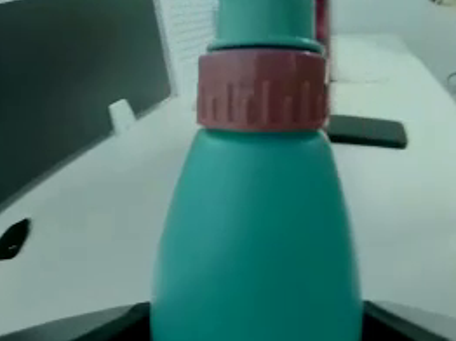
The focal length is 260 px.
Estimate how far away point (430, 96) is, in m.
0.460
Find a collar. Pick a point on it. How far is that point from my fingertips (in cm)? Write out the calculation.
Where the fingertips would meet: at (273, 296), depth ≈ 11.0 cm
Collar: at (265, 87), depth ≈ 5.4 cm
Forward = object depth - fingertip depth = 5.4 - 11.0 = -5.6 cm
Right of the fingertips ≈ -0.6 cm
Down from the fingertips ≈ -7.2 cm
Straight-line distance = √(forward² + right² + down²) = √((-5.6)² + (-0.6)² + (-7.2)²) = 9.1 cm
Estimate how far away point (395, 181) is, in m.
0.253
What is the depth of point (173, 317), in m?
0.060
